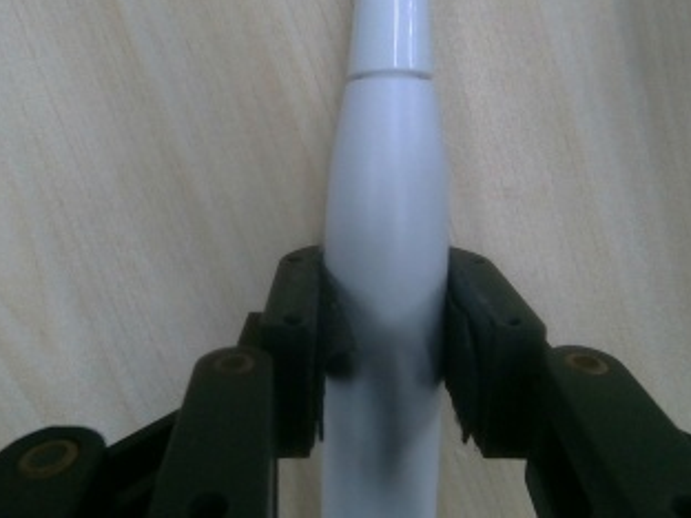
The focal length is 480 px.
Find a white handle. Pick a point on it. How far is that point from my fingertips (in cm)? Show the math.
Where the fingertips would meet: at (373, 289), depth: about 11.2 cm
White handle: at (388, 195), depth: about 8.0 cm
Ahead = object depth - fingertip depth = 8.0 - 11.2 = -3.2 cm
Right of the fingertips: about 0.0 cm
Down from the fingertips: about -1.8 cm
Distance = sqrt(ahead^2 + right^2 + down^2) = sqrt((-3.2)^2 + 0.0^2 + (-1.8)^2) = 3.7 cm
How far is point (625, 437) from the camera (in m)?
0.06
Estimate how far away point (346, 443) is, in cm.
9.1
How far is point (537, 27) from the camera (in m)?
0.10
